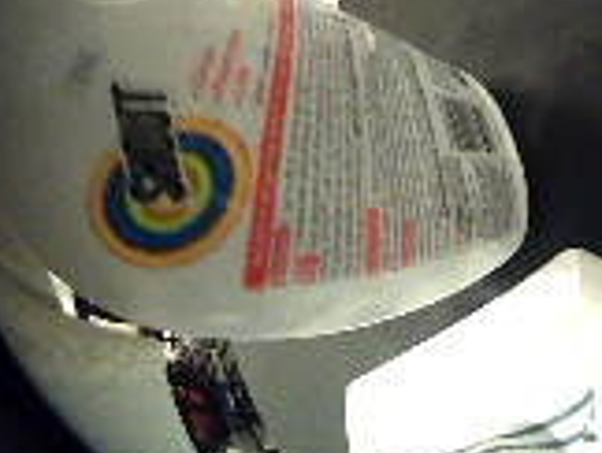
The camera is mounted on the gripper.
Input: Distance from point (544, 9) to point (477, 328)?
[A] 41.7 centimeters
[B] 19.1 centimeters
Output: B
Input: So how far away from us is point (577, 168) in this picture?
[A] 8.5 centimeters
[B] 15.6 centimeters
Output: A
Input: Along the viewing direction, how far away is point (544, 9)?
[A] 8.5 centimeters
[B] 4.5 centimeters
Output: A
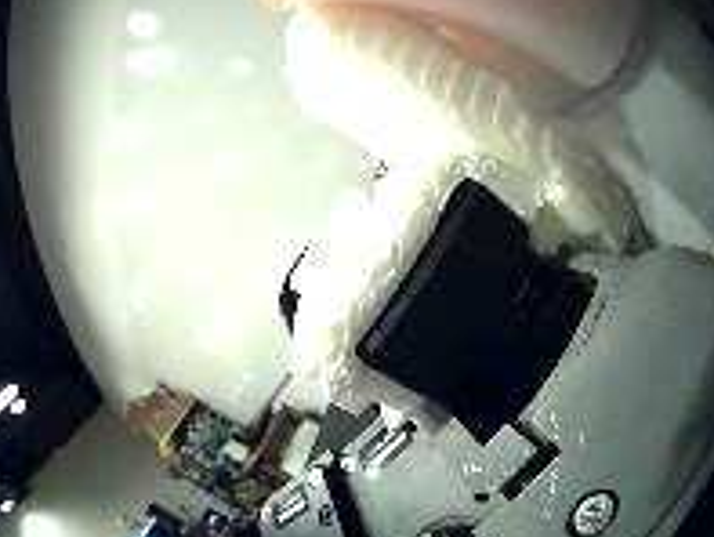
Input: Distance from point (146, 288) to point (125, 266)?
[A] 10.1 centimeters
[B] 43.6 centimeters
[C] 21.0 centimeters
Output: C
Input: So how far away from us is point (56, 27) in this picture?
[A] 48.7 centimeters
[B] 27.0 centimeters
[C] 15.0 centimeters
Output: A
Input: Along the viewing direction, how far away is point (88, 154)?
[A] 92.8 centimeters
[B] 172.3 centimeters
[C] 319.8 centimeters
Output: A
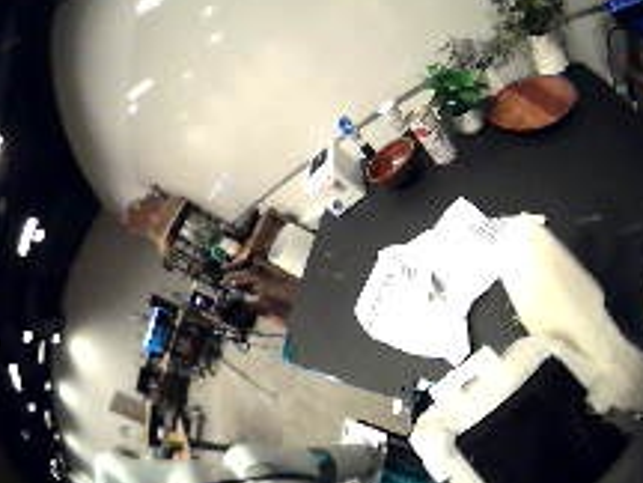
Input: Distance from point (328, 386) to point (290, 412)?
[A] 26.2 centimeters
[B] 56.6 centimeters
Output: B
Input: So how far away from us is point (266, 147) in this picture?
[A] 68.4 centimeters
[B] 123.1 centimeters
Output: B
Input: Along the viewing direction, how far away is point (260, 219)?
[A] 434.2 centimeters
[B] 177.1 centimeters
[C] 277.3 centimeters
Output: B
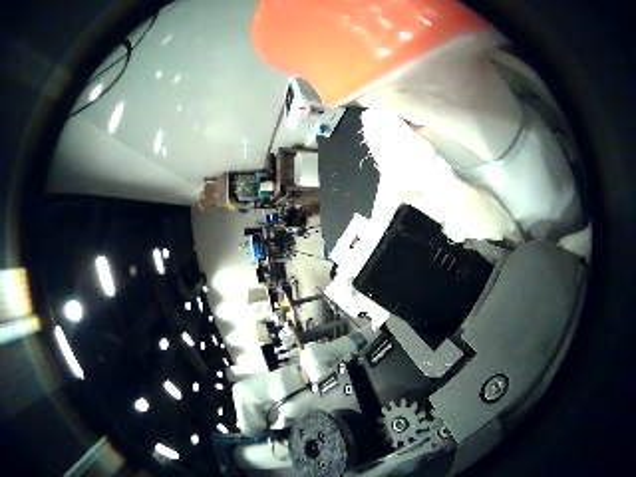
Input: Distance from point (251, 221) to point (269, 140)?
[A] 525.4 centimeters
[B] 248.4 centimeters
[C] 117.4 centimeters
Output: A
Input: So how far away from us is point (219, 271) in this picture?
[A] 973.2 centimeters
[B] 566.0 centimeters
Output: B
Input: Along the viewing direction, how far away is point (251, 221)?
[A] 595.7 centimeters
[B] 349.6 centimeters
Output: A
